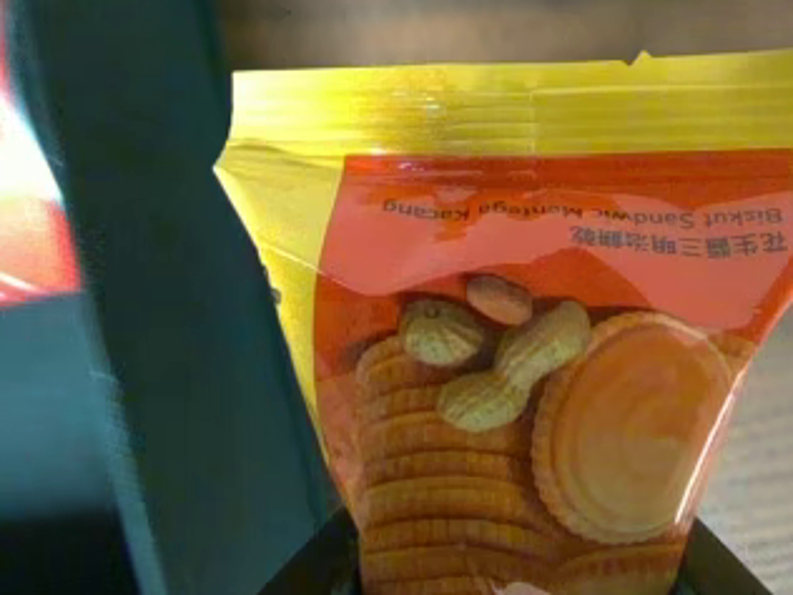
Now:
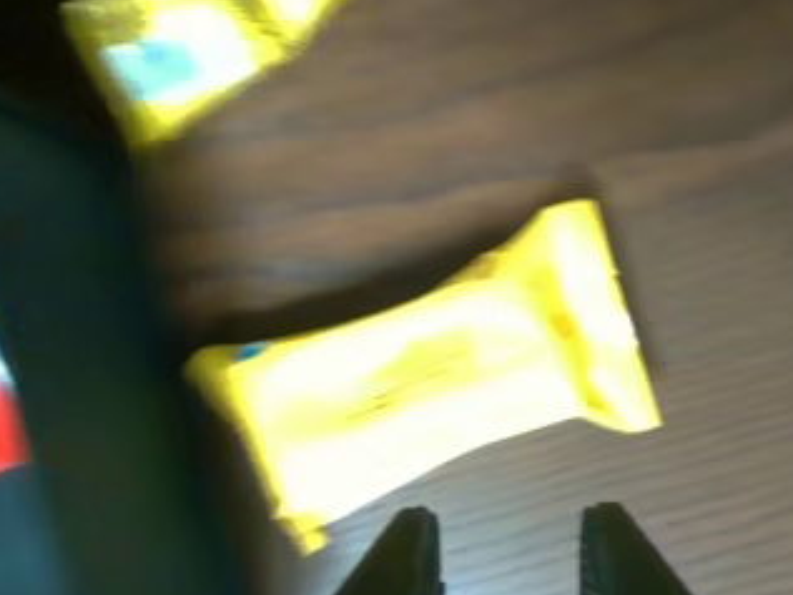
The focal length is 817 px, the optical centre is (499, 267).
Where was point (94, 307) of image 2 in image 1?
[163, 97]
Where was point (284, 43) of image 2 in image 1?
out of view
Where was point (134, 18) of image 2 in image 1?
out of view
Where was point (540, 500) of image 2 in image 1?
hidden
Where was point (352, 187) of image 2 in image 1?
out of view
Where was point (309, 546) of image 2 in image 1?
hidden
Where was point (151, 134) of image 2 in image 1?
out of view
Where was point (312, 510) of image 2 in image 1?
hidden
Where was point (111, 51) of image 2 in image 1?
out of view
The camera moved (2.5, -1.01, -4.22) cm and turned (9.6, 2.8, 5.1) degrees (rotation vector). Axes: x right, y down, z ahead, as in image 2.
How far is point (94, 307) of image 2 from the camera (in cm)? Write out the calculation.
Same point in image 1: (163, 97)
Lens distortion: small
With the camera's turn undone = (163, 97) rotated by (-9.6, -2.8, -5.1) degrees = (114, 266)
Parallax in y = 266 - 307 = -41 px
Pixels from centre = 266 - 267 = -1 px
Depth = (focal length * move down - pixels from centre * move ahead) / parallax = (817 * (-1.01) - (-1) * (-4.22)) / (-41) = (-825.17 - 4.22) / (-41) = -829.39 / (-41) = 20.2 cm
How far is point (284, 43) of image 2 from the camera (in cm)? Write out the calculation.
Same point in image 1: out of view, so can't triangulate
Depth by eye ≈ 22.8 cm
